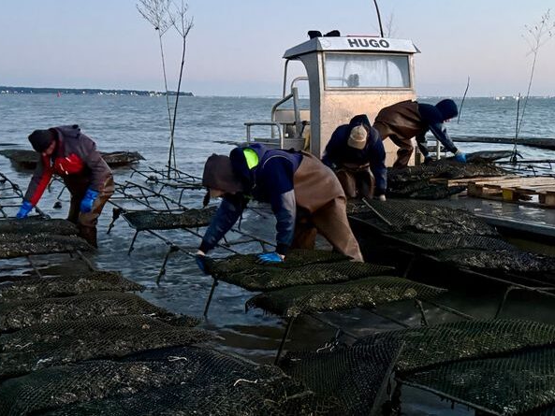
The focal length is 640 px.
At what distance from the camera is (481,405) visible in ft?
10.3

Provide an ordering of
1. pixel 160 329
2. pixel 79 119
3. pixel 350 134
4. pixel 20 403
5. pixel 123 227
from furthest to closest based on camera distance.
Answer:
pixel 79 119 > pixel 123 227 > pixel 350 134 > pixel 160 329 > pixel 20 403

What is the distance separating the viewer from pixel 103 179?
8667 mm

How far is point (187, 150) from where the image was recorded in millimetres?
31189

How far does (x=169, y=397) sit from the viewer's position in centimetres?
319

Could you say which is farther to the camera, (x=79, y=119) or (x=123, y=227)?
(x=79, y=119)

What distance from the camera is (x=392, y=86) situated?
12.0 m

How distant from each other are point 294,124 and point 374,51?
2068mm

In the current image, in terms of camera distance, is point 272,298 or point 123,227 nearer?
point 272,298

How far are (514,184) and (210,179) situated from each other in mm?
4965

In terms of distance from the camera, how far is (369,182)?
8530 millimetres

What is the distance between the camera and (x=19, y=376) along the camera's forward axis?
364cm

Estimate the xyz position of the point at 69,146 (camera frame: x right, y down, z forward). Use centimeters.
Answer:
(-271, -81, 828)

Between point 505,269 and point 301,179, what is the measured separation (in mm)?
2068

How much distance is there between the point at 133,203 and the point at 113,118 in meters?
54.8

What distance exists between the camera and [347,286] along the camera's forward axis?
494 centimetres

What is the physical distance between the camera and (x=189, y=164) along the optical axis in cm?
2501

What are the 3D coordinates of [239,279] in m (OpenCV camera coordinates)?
(-0.31, 0.59, 5.21)

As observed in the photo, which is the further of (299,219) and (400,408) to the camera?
(299,219)

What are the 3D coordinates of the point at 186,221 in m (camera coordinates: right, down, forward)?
(-1.21, 0.17, 8.47)

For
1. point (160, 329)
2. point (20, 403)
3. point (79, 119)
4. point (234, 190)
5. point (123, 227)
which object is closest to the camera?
point (20, 403)

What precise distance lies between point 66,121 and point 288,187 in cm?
5532

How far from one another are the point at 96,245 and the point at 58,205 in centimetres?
420
